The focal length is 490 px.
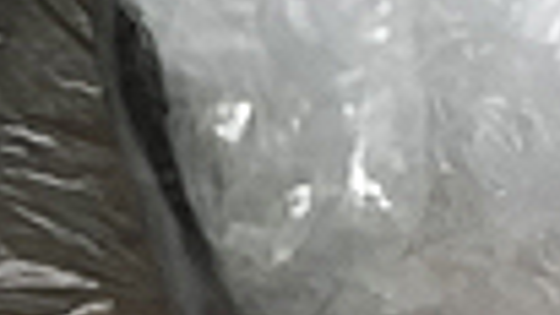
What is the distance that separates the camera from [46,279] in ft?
0.49

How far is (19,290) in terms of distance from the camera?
147 mm

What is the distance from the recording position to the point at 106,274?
150mm

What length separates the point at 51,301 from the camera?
0.15 metres

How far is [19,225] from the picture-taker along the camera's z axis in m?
0.15

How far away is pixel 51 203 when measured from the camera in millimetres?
152
